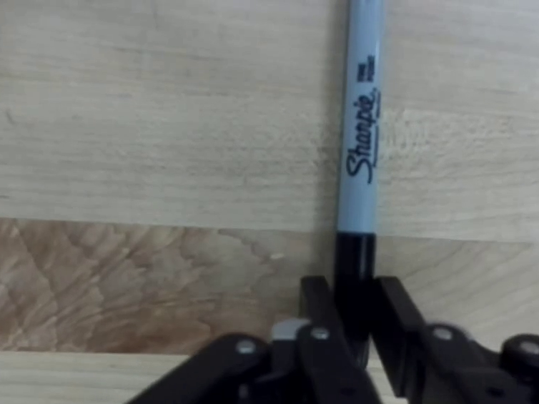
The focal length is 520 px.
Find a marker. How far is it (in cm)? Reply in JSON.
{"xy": [356, 231], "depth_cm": 16.5}
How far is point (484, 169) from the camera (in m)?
0.178
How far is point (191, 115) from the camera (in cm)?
16.6
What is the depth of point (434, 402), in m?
0.120
